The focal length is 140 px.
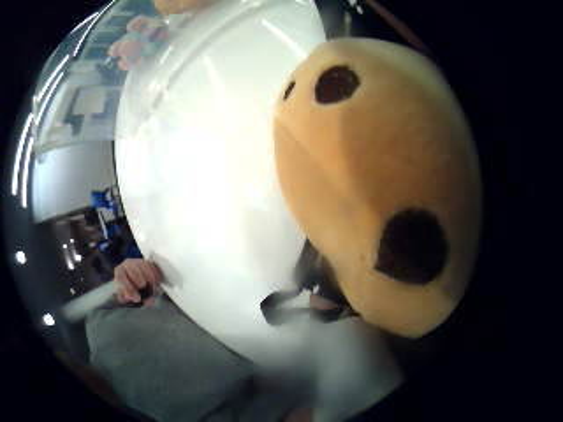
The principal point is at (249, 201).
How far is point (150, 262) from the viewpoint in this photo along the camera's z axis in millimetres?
214

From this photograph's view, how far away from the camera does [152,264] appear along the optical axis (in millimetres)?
212
